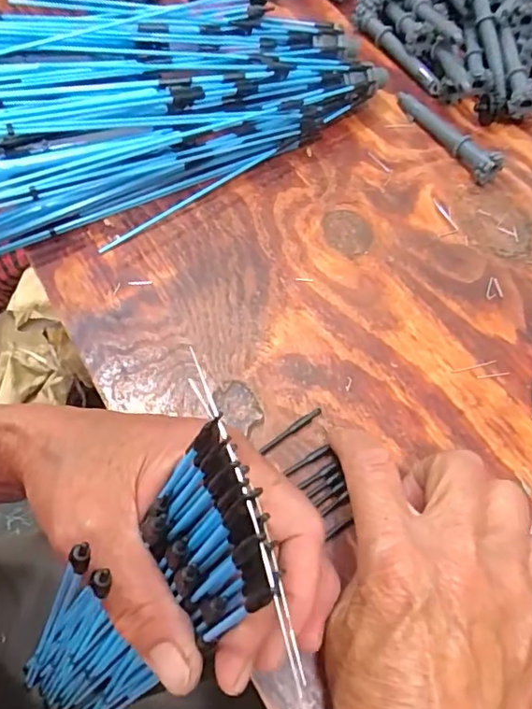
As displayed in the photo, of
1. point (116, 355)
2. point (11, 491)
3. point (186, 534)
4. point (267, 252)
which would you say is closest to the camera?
point (186, 534)

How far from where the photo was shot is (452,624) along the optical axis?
195 millimetres

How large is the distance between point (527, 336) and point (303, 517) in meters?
0.187

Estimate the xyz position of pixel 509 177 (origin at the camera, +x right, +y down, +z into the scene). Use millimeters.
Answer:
(168, -122, 368)

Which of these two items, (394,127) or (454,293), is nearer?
(454,293)

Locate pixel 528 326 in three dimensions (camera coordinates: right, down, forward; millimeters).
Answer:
(156, -17, 320)

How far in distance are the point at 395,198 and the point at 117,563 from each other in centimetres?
28.1

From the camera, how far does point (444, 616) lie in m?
0.195

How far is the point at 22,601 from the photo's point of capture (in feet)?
1.467

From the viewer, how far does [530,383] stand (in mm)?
303

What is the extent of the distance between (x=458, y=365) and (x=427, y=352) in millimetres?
19

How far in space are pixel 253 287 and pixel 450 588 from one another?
193 millimetres

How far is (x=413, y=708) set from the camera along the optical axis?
18.6 cm

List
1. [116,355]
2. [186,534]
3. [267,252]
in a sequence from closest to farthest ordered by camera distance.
[186,534]
[116,355]
[267,252]

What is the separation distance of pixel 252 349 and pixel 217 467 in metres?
0.150

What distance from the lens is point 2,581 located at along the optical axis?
0.454 metres

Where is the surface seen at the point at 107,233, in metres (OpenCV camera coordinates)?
(-0.100, -0.078, 0.343)

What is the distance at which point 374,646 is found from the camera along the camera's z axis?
0.643 feet

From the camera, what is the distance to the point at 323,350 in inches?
12.15

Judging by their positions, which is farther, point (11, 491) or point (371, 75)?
point (371, 75)

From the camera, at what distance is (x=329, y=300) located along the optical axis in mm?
323

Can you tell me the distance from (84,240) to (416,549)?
26.2cm

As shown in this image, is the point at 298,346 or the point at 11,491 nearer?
the point at 11,491
